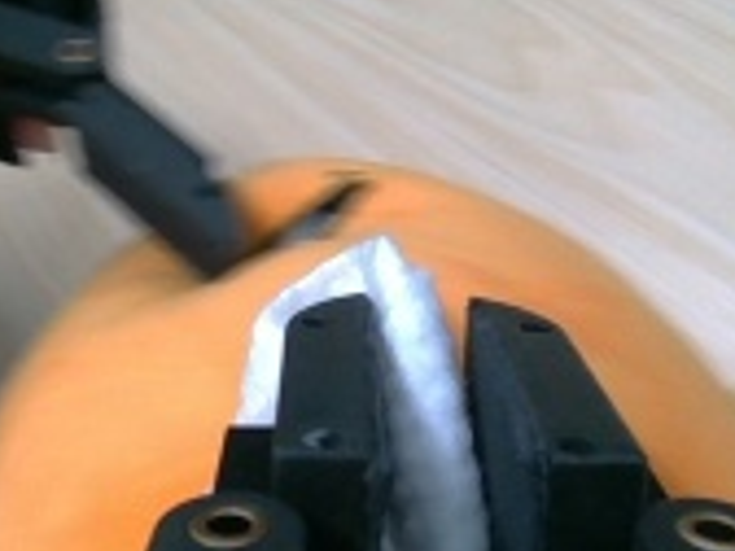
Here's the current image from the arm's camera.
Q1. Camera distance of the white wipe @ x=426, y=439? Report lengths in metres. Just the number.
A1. 0.095

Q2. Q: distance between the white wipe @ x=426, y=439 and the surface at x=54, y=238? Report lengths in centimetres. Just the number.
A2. 24.4

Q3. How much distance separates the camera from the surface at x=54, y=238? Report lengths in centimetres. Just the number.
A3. 31.1

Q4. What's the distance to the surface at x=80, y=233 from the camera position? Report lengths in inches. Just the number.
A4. 12.1

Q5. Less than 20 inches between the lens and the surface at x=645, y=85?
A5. Yes.

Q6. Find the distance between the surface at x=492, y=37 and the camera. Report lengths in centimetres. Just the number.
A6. 32.0

